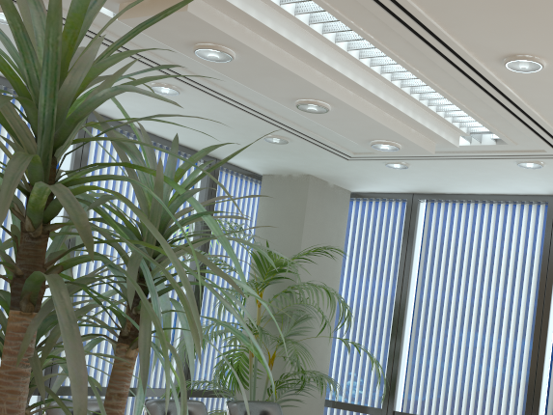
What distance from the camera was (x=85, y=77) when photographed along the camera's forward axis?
1.36 metres

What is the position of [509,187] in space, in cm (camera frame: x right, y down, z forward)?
(218, -19, 789)

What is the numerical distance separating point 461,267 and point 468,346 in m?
0.81

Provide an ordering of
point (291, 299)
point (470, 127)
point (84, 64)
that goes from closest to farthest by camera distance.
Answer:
point (84, 64) → point (470, 127) → point (291, 299)

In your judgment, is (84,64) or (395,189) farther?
(395,189)

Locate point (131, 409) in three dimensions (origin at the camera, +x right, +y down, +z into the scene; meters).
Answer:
(-1.33, 1.85, 7.78)

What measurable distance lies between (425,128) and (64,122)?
4.74 metres

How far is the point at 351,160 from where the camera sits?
25.0 ft

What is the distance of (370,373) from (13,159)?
8.00 meters

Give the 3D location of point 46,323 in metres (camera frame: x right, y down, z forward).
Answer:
(-0.39, 0.20, 1.46)

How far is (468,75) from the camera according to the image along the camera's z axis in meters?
4.95

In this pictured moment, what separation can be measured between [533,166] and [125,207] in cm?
354

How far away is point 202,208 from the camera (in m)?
1.52

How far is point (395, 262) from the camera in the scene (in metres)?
8.97

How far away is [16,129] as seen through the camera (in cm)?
134

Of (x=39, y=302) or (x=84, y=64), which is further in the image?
(x=39, y=302)

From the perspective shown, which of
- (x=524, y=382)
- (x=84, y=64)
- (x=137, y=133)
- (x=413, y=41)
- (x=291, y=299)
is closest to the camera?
(x=84, y=64)

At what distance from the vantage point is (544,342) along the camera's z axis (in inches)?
303

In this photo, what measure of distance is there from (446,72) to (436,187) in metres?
3.49

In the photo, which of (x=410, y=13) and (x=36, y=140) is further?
(x=410, y=13)

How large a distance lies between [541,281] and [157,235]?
7.16 meters

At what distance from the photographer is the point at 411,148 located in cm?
612

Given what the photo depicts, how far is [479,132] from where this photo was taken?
6228 millimetres
